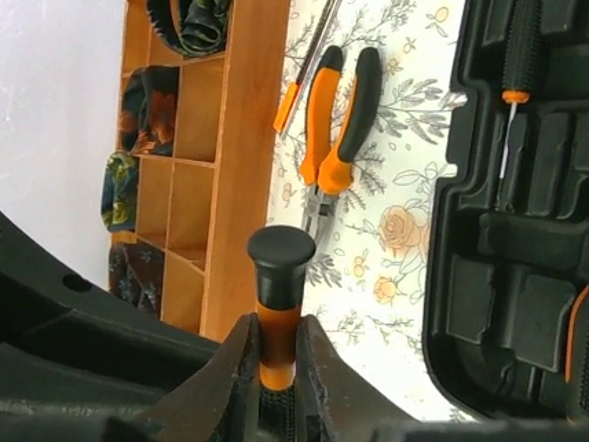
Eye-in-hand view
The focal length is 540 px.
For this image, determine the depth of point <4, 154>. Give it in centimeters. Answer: 65.0cm
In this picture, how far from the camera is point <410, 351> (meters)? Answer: 0.314m
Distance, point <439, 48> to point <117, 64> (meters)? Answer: 0.510m
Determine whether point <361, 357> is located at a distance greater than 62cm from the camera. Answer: no
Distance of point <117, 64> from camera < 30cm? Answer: no
